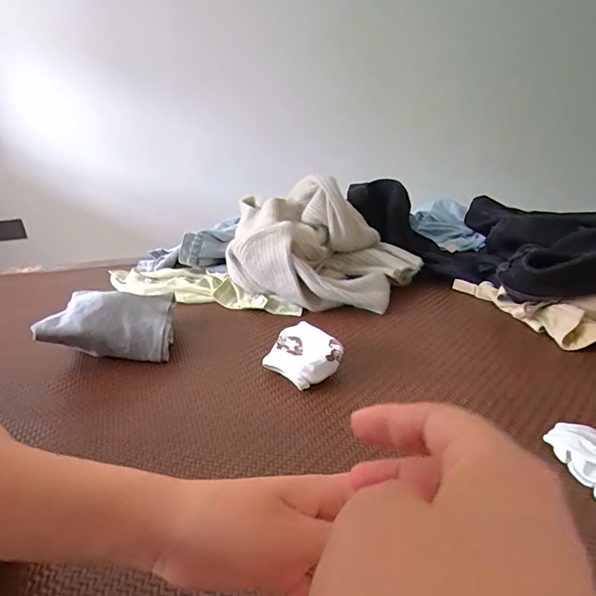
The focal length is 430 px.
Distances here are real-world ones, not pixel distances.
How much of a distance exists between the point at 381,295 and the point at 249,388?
275mm

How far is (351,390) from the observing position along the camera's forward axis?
0.507 meters

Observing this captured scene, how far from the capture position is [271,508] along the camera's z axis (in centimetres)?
20.8

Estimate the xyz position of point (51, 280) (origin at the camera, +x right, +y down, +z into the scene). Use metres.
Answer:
(-0.537, -0.037, 0.935)

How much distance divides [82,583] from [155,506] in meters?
0.158

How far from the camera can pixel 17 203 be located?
1877mm

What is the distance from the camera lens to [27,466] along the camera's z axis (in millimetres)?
229

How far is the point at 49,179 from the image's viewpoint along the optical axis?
6.107 feet

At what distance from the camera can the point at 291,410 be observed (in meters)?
0.479

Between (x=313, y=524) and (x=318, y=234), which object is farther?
(x=318, y=234)

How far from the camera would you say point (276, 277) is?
688 millimetres

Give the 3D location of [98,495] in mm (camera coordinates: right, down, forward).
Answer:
(-102, 101, 220)

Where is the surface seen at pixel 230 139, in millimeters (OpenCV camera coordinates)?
(-223, -519, 1411)

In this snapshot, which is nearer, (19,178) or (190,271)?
(190,271)

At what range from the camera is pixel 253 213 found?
833 millimetres

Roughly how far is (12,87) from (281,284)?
179.9 cm

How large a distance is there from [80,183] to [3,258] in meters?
0.503

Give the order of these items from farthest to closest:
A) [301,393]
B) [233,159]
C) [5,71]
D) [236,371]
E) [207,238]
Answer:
[5,71] > [233,159] > [207,238] > [236,371] > [301,393]

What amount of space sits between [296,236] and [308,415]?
36.8 cm

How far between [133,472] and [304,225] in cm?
59.0

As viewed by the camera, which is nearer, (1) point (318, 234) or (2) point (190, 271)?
(1) point (318, 234)

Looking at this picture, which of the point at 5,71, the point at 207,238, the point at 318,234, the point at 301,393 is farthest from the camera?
the point at 5,71

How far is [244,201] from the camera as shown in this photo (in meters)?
0.852
